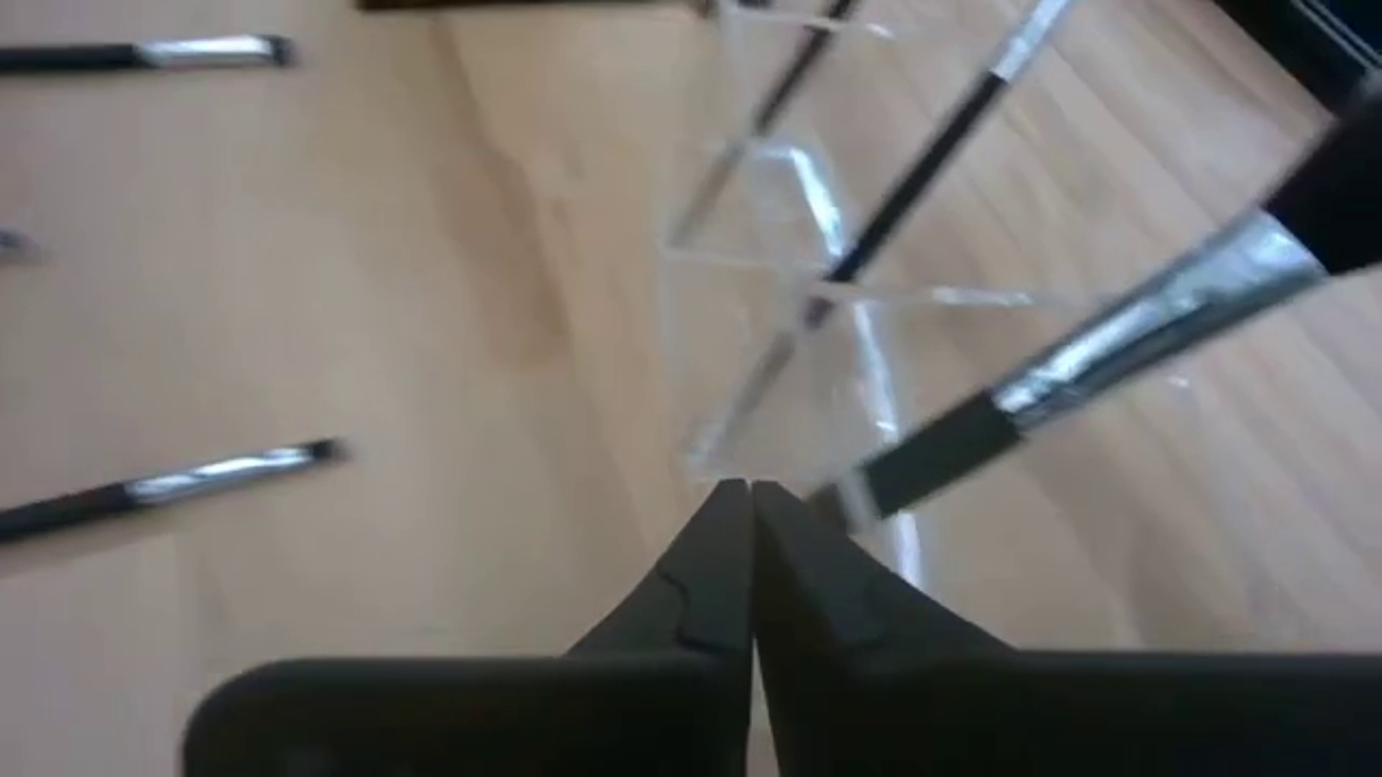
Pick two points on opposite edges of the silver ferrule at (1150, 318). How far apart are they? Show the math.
Physical span ≈ 1.4 cm
Opposite edges: (1135, 289), (1170, 356)
Span in the image = √((1170 - 1135)² + (356 - 289)²) = 76 px
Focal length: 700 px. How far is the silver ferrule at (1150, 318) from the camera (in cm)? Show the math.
Depth = focal length · physical span / span in the image = 700 · 1.4 / 76 = 12.9 cm
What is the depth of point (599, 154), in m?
0.221
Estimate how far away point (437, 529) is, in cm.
15.7
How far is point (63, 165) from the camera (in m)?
0.181
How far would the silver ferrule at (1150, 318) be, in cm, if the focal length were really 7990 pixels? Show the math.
Depth = focal length · physical span / span in the image = 7990 · 1.4 / 76 = 147.2 cm
